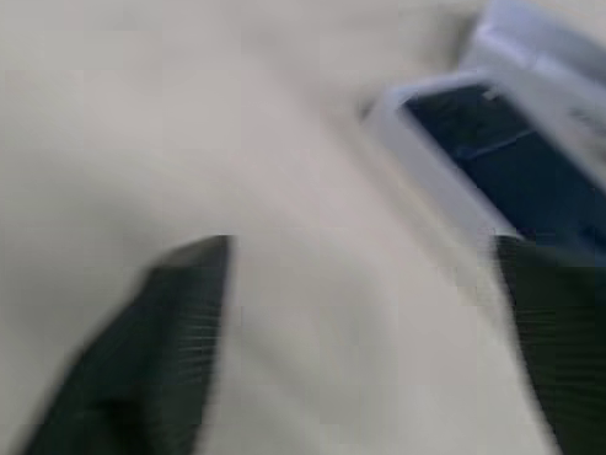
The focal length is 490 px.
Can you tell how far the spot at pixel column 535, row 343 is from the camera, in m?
roughly 0.08m
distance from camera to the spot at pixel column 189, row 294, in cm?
roughly 7cm
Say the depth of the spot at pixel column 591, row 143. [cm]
roughly 30cm
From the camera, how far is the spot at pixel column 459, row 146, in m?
roughly 0.22m
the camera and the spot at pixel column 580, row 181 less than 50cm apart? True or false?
true
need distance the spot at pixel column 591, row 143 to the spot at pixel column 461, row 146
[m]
roughly 0.14m
